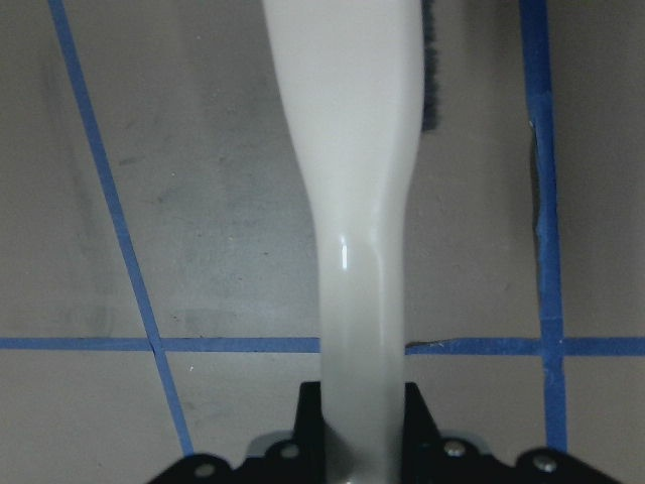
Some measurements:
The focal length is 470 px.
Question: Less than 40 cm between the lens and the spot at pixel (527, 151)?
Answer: yes

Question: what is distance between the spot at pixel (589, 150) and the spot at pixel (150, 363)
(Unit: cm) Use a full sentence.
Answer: The distance from the spot at pixel (589, 150) to the spot at pixel (150, 363) is 28.8 cm.

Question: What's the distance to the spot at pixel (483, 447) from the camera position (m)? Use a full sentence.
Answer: Seen from the camera, the spot at pixel (483, 447) lies at a depth of 0.254 m.

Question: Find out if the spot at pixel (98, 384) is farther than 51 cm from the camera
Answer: no

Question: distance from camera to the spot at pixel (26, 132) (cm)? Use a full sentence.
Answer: Relative to the camera, the spot at pixel (26, 132) sits at a depth of 28.9 cm.

